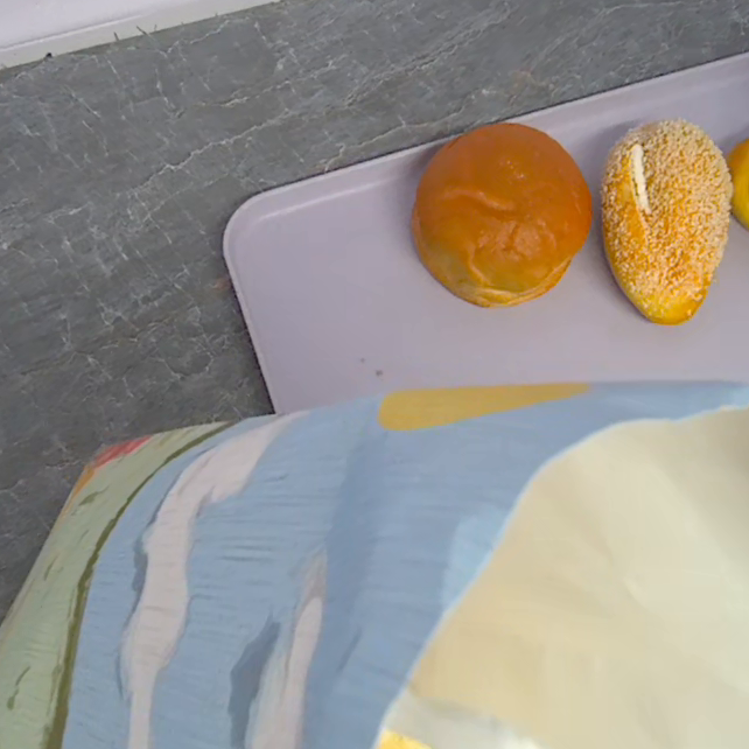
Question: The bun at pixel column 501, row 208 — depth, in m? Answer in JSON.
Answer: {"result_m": 0.398}

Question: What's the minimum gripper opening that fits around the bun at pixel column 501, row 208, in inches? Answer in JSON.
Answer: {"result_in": 3.5}

